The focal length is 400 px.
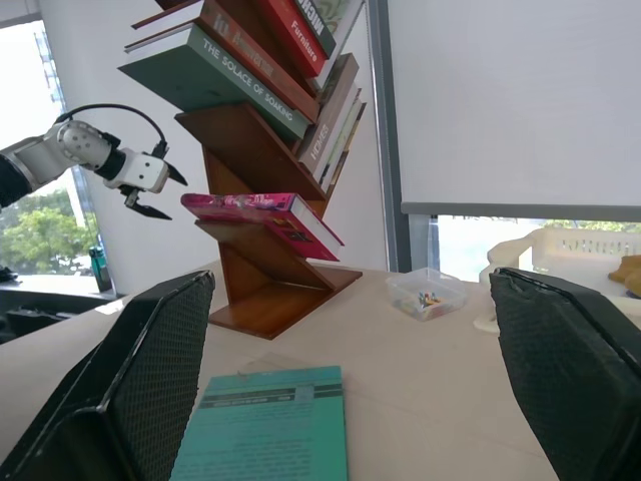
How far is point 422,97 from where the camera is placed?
888 mm

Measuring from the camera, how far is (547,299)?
0.251ft

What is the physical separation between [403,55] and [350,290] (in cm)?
54.4

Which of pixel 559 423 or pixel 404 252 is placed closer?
pixel 559 423

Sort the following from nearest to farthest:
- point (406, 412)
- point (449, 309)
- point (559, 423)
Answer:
1. point (559, 423)
2. point (406, 412)
3. point (449, 309)

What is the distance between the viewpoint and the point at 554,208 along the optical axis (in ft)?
2.593

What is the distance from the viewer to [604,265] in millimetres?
625

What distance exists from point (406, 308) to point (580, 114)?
0.506 metres

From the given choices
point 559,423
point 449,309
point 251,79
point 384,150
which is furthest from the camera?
point 384,150

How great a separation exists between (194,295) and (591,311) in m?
0.079

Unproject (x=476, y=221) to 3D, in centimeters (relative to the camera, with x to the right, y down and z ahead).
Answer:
(38.3, -5.1, 95.3)

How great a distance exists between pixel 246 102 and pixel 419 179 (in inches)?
21.03

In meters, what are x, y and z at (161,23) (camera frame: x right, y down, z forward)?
(-0.193, -0.272, 0.484)

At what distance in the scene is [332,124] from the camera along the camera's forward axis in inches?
26.66

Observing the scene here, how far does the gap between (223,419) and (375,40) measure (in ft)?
2.746

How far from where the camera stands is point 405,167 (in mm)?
954

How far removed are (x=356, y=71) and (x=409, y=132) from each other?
0.257 m

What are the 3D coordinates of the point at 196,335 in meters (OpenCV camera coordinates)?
(-0.027, 0.021, 0.090)

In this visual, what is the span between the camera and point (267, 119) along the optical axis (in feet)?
1.864

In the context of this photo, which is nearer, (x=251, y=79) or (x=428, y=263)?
(x=251, y=79)

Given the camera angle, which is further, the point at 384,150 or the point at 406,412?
the point at 384,150

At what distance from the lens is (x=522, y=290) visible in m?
0.086

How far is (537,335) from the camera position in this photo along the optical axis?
0.079 m
